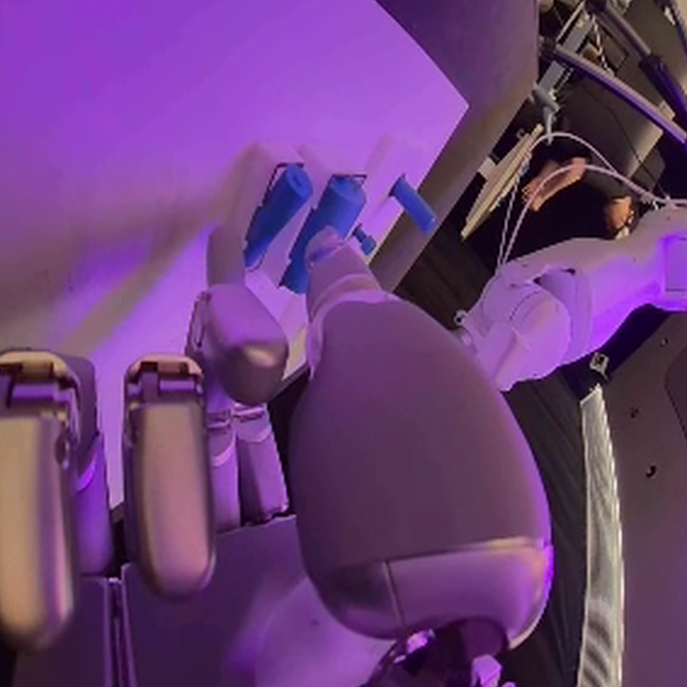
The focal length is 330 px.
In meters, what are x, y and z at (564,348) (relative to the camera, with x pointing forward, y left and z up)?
(0.319, -0.243, -0.006)

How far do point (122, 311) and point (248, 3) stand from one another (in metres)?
0.106

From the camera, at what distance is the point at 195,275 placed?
0.469ft

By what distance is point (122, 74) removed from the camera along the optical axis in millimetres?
59

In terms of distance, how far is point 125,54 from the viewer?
0.185ft

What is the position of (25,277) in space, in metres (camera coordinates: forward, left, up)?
(0.067, 0.095, 0.016)

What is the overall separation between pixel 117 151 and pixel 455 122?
1.053 ft

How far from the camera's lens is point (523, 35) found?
290 mm

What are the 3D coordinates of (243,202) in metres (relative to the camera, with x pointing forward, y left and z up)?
(0.134, 0.043, 0.050)

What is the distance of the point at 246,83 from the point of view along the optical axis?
94 millimetres

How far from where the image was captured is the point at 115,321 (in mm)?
115

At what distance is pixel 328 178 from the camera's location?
15.1 cm

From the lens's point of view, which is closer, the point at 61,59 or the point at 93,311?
the point at 61,59

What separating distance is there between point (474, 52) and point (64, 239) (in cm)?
30.4

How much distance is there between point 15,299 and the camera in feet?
0.221

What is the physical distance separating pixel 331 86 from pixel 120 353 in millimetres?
141

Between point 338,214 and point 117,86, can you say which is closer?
point 117,86

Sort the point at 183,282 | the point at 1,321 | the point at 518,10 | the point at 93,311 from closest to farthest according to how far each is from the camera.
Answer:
the point at 1,321 < the point at 93,311 < the point at 183,282 < the point at 518,10

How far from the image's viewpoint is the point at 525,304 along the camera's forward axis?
0.324 m

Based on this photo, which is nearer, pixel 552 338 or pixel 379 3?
pixel 379 3

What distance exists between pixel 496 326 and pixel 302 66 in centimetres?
29.6

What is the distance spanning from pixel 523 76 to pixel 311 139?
0.488 meters

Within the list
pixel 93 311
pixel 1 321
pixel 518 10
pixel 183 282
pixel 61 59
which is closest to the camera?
pixel 61 59
